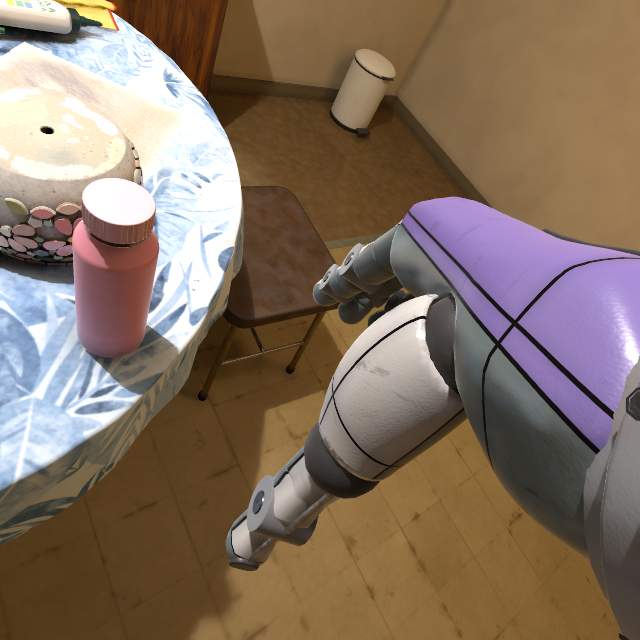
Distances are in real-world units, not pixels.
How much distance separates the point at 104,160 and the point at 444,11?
2.839 meters

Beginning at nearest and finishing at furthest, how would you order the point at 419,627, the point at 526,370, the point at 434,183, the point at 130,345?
the point at 526,370
the point at 130,345
the point at 419,627
the point at 434,183

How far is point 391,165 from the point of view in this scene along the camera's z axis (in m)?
2.558

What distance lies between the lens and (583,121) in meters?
2.128

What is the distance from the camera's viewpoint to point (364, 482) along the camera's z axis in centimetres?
10.8

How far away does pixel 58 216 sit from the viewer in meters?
0.455

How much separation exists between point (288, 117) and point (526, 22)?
131.6 centimetres

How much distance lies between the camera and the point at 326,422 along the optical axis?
0.350 ft

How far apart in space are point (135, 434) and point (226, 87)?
2.208 meters

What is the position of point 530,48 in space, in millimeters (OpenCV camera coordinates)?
(1091, -1407, 2244)

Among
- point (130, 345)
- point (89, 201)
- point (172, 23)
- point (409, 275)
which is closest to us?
point (409, 275)

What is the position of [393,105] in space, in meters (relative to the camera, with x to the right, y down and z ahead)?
(0.508, -1.482, 2.992)

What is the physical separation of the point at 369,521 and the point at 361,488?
1.316 meters

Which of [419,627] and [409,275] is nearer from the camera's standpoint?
[409,275]

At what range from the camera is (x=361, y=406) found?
9.6cm

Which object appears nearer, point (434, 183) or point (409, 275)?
point (409, 275)

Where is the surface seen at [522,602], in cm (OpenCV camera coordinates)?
(62.8, 87.6, 134.2)

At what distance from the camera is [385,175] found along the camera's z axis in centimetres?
246.5

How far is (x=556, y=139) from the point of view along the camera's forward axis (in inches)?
88.22

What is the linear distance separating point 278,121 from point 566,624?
2.460m

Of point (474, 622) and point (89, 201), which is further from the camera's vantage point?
point (474, 622)

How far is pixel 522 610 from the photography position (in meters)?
1.328

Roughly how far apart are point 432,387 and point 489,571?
157.1 cm
